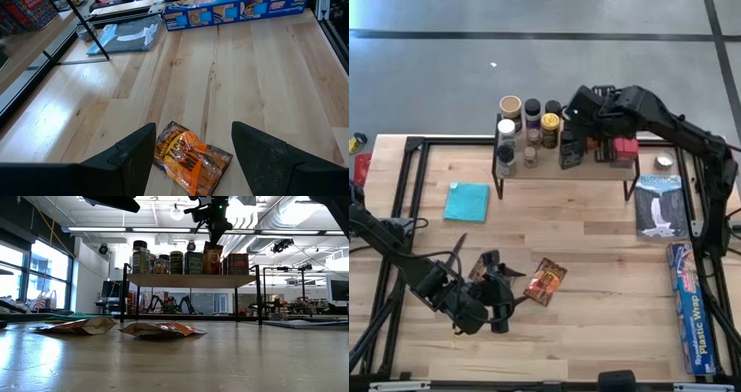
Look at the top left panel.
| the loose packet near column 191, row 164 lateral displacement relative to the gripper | right: 1.3 centimetres |
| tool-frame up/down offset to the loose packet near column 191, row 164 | down: 11.7 centimetres |
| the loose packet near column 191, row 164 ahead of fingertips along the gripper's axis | 10.8 centimetres |
